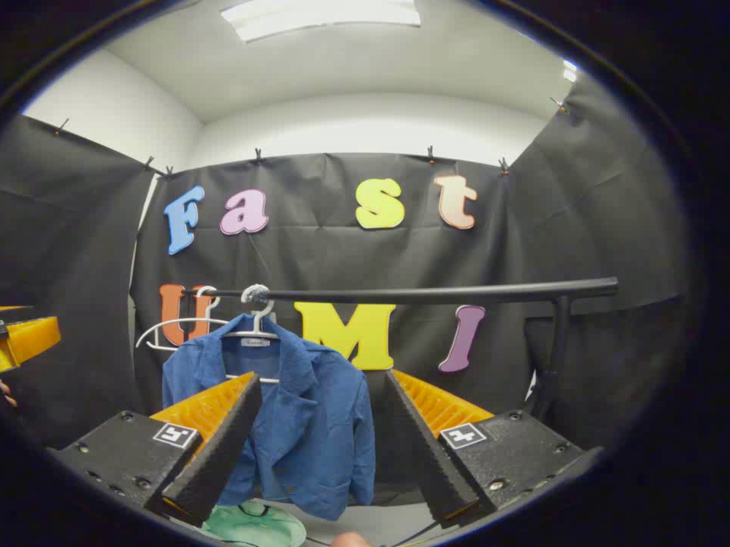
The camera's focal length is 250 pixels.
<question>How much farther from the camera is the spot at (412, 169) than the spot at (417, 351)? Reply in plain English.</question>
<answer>Approximately 0.198 meters.</answer>
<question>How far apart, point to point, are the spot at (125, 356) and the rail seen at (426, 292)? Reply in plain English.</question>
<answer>It's about 1.140 meters.</answer>
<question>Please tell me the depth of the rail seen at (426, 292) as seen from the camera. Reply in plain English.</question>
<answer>Looks like 0.230 meters.</answer>
